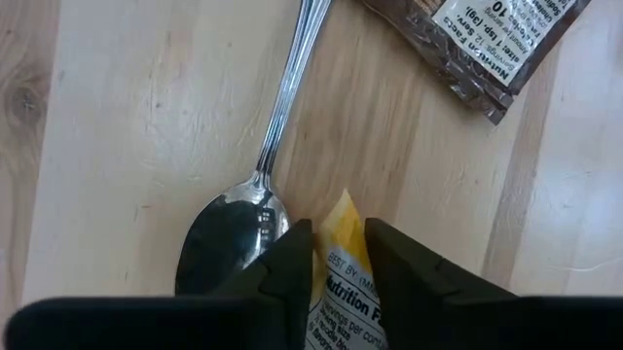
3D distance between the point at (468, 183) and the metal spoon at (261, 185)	3 in
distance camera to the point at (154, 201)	5 in
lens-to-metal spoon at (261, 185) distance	4 in
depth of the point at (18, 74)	4 in
